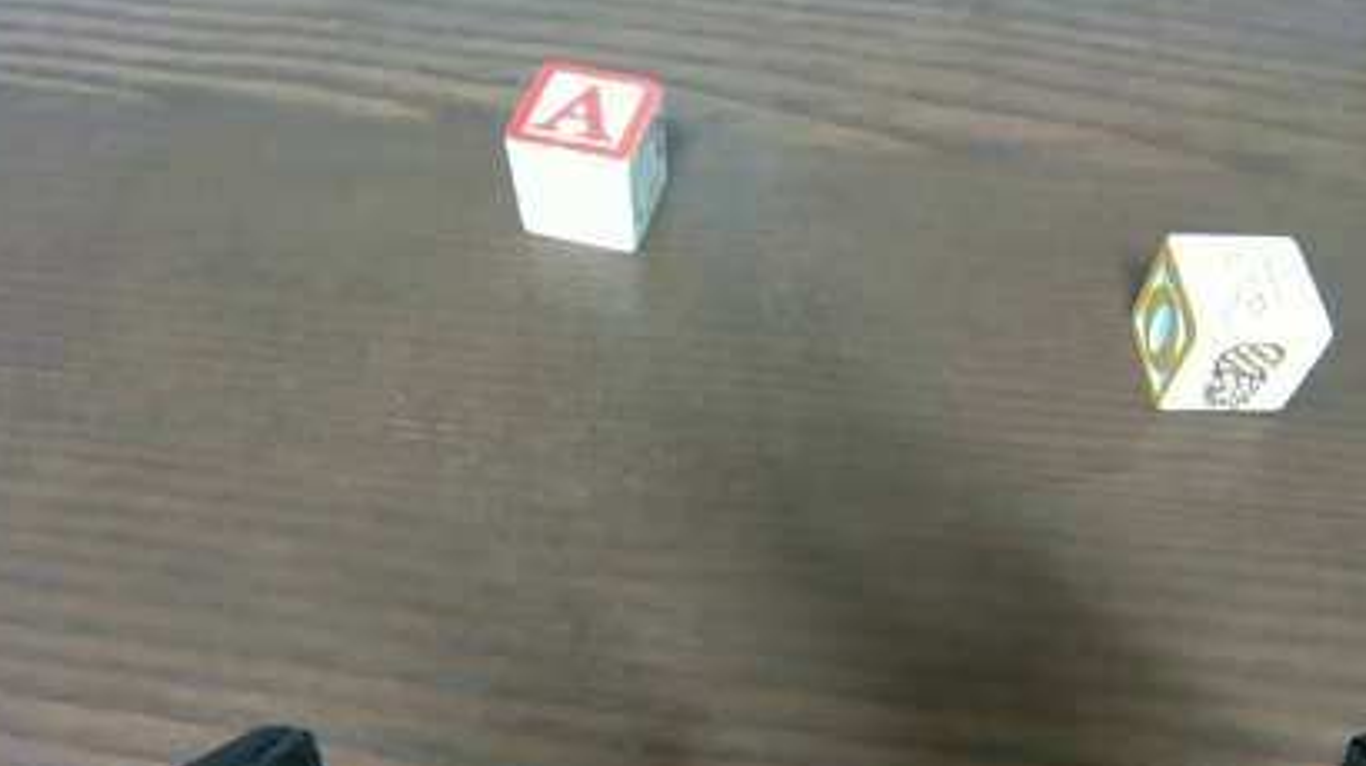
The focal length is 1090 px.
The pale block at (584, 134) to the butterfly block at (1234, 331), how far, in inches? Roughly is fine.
Roughly 6in

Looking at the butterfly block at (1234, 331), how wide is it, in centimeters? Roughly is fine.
Roughly 4cm

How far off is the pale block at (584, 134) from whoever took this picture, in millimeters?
Roughly 250mm

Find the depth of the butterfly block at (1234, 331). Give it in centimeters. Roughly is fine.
Roughly 23cm

